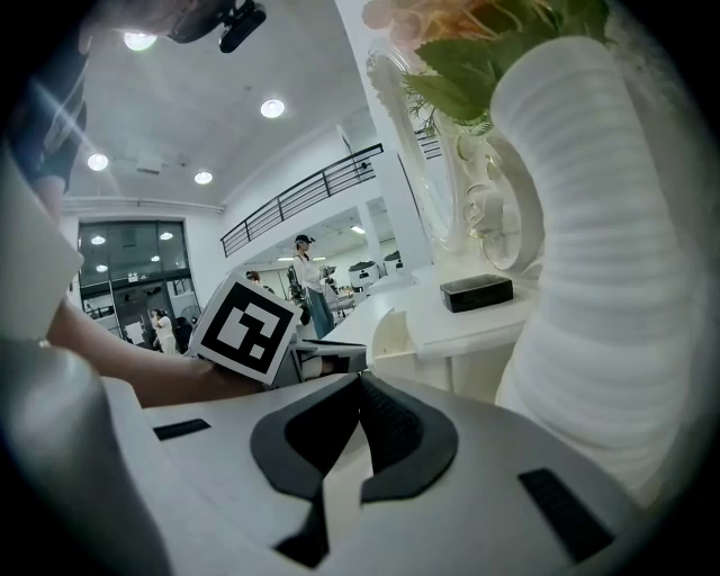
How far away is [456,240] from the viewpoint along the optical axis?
1.092ft

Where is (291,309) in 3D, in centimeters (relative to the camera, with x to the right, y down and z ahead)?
(-5.6, 1.8, 13.1)

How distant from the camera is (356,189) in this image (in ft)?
11.197

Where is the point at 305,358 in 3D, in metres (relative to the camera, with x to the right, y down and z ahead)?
(-0.053, 0.066, 0.148)

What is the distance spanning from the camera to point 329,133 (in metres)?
3.278

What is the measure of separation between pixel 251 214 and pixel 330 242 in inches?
98.35

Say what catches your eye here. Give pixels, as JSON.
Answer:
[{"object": "vase", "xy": [596, 259]}, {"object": "drawer", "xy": [388, 338]}]

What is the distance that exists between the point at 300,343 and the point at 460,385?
14.1 cm

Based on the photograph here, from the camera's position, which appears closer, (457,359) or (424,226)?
(457,359)

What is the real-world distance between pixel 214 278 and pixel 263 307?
626.2 cm

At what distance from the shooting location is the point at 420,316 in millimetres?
174

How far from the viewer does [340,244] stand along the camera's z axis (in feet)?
15.387

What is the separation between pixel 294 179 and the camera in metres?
3.734

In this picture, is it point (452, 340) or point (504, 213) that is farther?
point (504, 213)

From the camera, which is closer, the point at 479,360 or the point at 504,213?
the point at 479,360

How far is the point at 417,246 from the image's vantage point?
1343 mm

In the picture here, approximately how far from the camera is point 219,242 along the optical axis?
4.724 m

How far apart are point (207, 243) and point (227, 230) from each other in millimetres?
811
